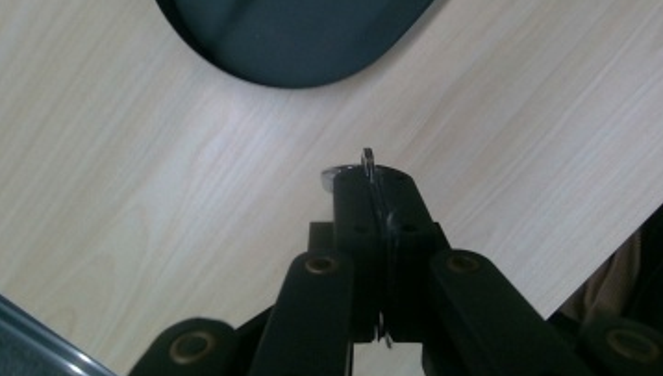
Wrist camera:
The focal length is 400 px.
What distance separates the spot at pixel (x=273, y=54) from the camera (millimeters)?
Roughly 232 mm from the viewpoint.
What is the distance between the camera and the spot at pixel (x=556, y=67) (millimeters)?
I'd say 230 mm.
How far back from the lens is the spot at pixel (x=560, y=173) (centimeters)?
Around 24.3 cm.
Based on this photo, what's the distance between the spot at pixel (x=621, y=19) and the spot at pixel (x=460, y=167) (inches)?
Roughly 4.8 in.
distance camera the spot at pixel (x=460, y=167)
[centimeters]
About 24.5 cm from the camera.
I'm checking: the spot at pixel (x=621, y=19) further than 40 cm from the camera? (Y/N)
N
